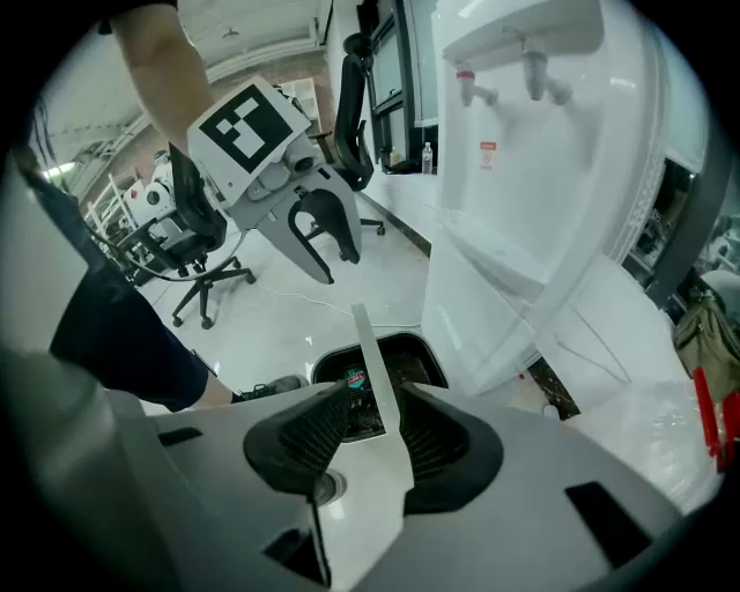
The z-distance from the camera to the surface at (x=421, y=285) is 83.8 centimetres.
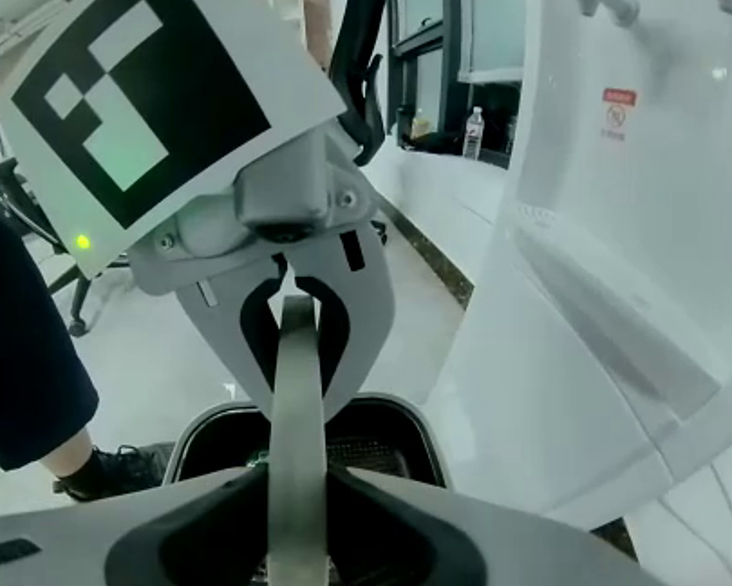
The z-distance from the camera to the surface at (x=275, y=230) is 9.8 centimetres.
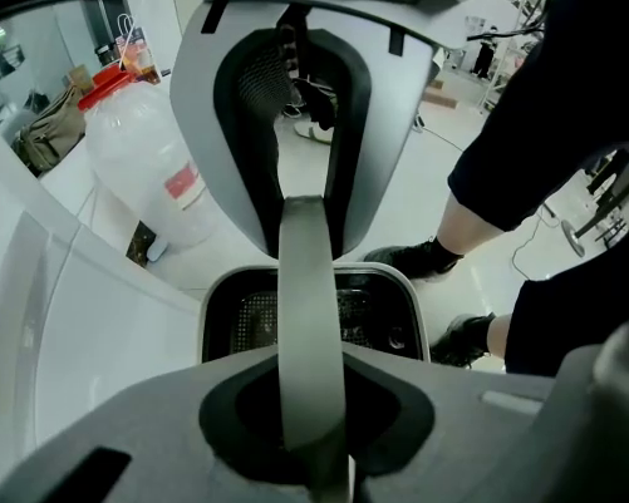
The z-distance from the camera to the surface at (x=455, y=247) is 38.4 centimetres.
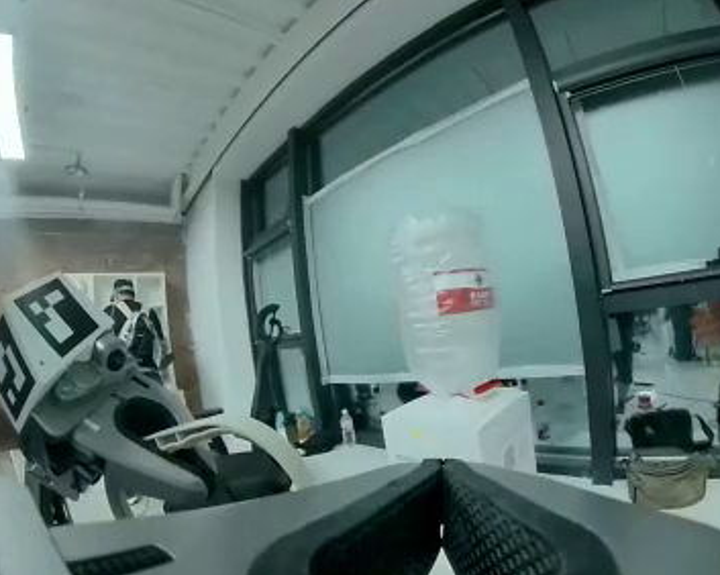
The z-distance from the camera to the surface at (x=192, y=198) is 324.0 centimetres.
